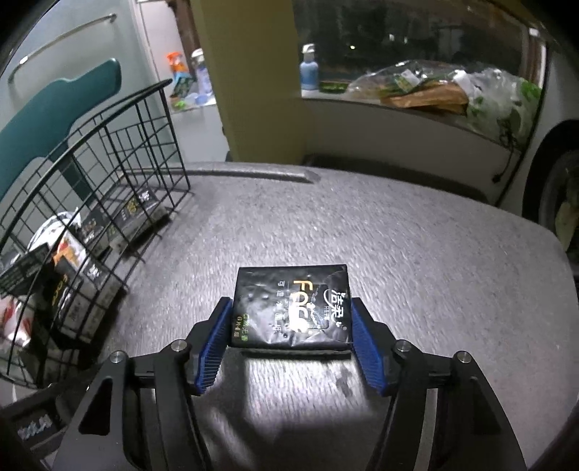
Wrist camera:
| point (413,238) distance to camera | 5.5 in |
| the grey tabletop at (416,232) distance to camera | 5.6 in |
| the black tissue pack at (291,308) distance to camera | 4.2 in |
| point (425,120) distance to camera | 18.7 in |
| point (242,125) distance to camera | 13.1 in |
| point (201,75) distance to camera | 25.5 in |
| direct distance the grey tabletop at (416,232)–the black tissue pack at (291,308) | 4.2 in |
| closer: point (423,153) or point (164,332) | Point (164,332) |
